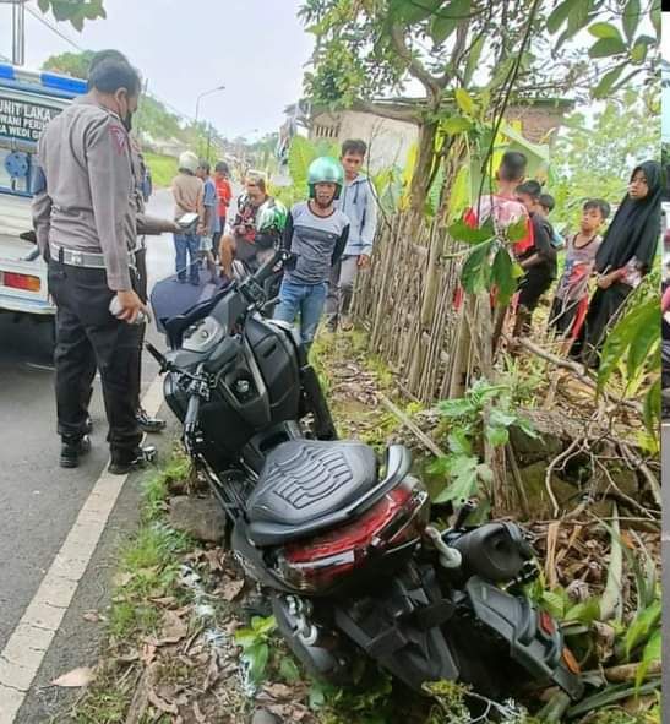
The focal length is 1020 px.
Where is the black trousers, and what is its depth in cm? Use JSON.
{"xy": [93, 353], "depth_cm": 400.0}
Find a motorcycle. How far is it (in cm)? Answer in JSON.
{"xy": [347, 520], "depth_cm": 258.7}
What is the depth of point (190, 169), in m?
3.396
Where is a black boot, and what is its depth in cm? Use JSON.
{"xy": [130, 460], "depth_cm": 412.1}
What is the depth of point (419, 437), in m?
3.405
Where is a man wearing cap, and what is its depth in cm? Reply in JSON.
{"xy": [92, 260], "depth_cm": 369.6}
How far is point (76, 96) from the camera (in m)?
3.525
